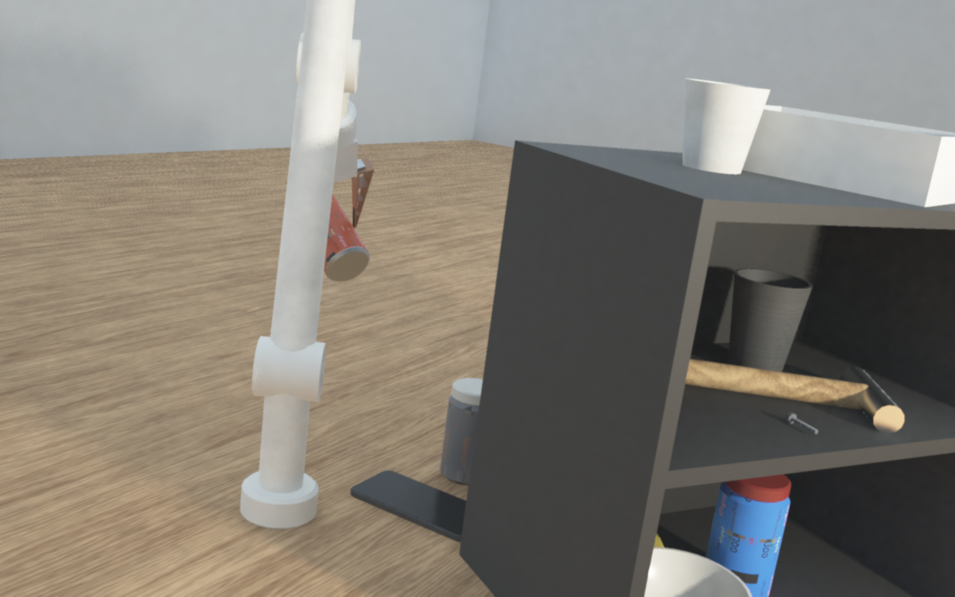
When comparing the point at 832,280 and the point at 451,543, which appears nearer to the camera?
the point at 451,543

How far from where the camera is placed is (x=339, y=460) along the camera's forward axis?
120.1cm

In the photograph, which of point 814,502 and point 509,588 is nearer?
point 509,588

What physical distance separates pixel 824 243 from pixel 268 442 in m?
0.659

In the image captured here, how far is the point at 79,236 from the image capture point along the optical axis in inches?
82.44

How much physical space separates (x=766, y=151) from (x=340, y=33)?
1.435ft

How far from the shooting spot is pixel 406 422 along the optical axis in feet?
4.409

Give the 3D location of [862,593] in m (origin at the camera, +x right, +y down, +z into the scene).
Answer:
(0.398, 0.305, 1.018)

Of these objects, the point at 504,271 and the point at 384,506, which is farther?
the point at 384,506

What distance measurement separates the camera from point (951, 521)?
987 mm

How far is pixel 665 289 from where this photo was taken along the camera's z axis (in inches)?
28.30

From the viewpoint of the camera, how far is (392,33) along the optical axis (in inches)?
166.88

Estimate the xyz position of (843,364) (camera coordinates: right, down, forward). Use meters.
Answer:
(0.402, 0.073, 1.081)

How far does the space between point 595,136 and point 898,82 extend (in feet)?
4.382

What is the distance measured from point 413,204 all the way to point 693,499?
6.420ft

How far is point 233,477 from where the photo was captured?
1.124m

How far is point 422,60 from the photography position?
176.01 inches

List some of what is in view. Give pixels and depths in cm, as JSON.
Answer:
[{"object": "jar", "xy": [750, 529], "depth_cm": 94.1}, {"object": "bolt", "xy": [793, 419], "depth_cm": 87.2}]
